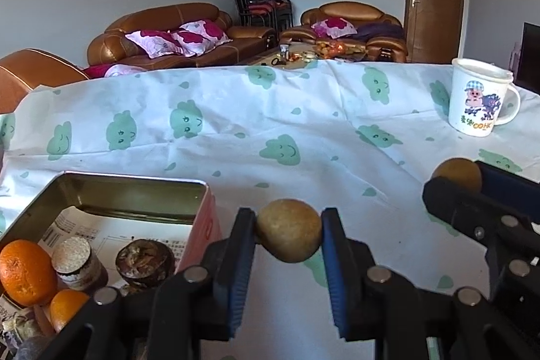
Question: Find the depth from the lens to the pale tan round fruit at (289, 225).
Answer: 10.5 cm from the camera.

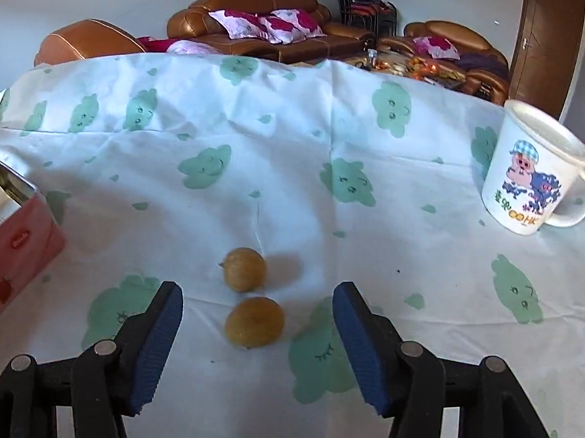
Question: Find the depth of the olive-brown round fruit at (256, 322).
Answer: 13.7 cm from the camera.

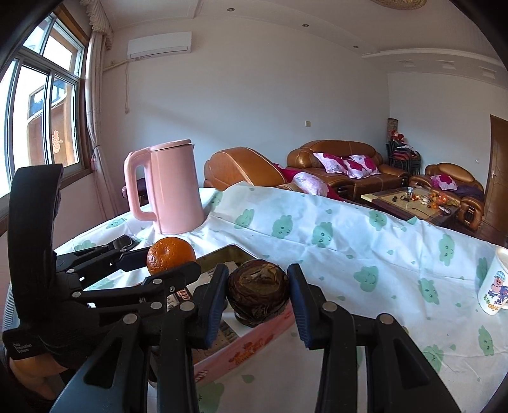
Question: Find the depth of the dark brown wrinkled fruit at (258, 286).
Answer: 10.1 cm from the camera.

